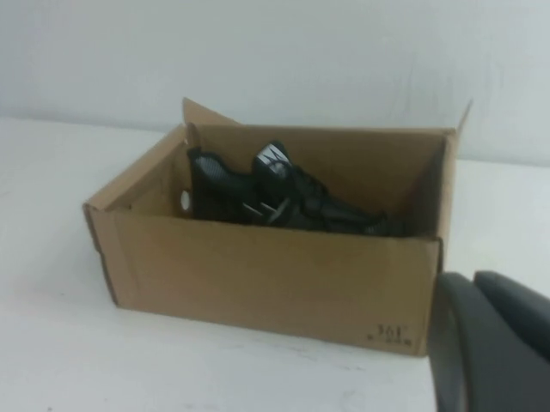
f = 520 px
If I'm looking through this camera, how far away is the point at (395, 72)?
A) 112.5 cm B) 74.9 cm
B

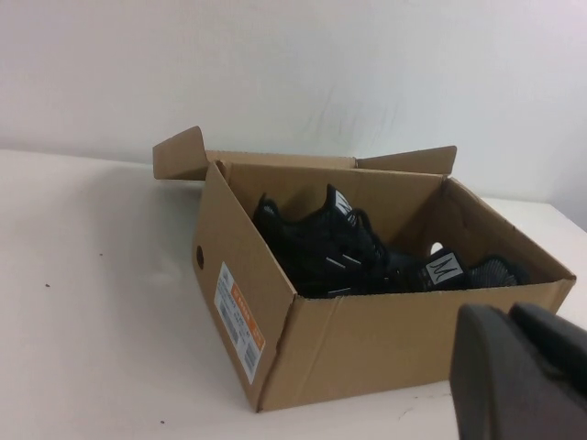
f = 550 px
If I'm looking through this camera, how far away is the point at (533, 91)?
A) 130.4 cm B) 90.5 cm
B

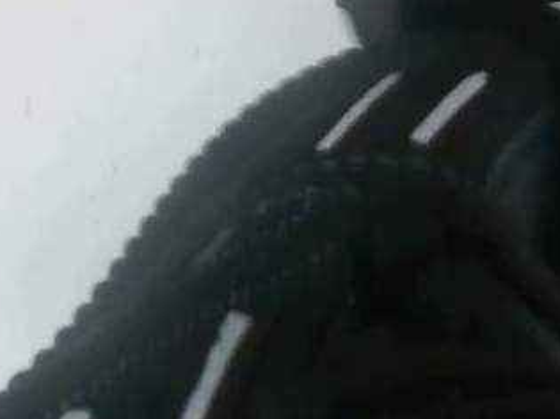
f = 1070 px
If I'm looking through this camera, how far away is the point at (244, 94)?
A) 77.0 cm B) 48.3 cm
B

